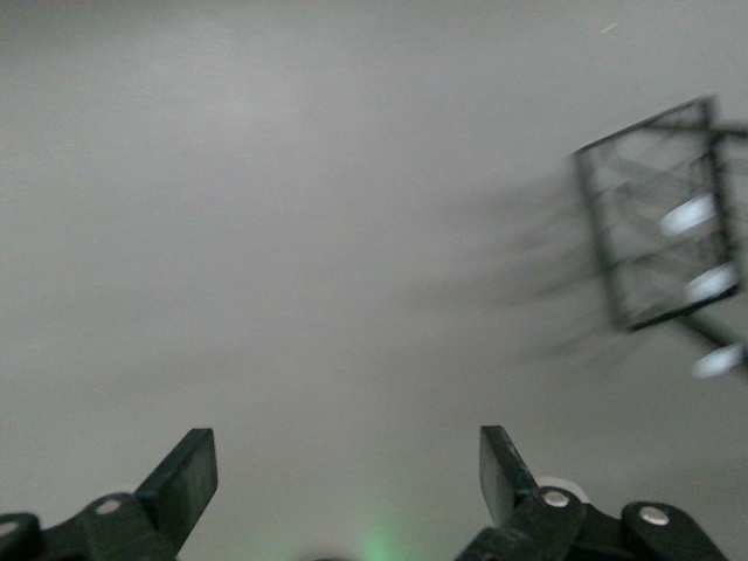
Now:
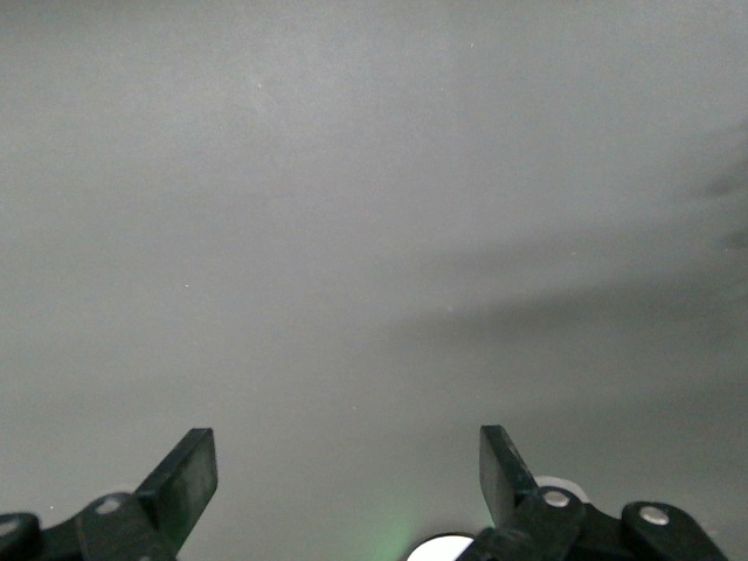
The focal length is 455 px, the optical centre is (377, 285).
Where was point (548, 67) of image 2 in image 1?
[343, 130]
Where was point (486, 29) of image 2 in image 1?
[276, 96]
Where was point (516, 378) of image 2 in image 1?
[356, 422]
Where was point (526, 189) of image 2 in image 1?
[339, 248]
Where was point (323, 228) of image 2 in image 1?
[149, 289]
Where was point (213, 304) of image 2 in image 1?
[57, 361]
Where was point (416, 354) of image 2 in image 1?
[258, 402]
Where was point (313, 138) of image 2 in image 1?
[125, 205]
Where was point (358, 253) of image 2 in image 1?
[186, 311]
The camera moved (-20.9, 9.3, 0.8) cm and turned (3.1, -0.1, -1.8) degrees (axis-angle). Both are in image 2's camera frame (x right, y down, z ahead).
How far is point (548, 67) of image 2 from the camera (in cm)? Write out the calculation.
In image 1: (343, 130)
Lens distortion: small
Corrected for the turn = (343, 130) rotated by (-3.1, 0.1, 1.8) degrees = (349, 156)
Disparity in x = 349 - 548 = -199 px
Pixels from centre = 349 - 377 = -28 px
Depth = (focal length * move right - pixels from centre * move ahead) / disparity = (455 * (-20.9) - (-28) * 0.8) / (-199) = (-9509.5 - (-22.4)) / (-199) = -9487.1 / (-199) = 47.7 cm
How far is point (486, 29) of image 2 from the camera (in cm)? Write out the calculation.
In image 1: (276, 96)
Lens distortion: small
Corrected for the turn = (276, 96) rotated by (-3.1, 0.1, 1.8) degrees = (284, 121)
Disparity in x = 284 - 486 = -202 px
Pixels from centre = 284 - 377 = -93 px
Depth = (focal length * move right - pixels from centre * move ahead) / disparity = (455 * (-20.9) - (-93) * 0.8) / (-202) = (-9509.5 - (-74.4)) / (-202) = -9435.1 / (-202) = 46.7 cm
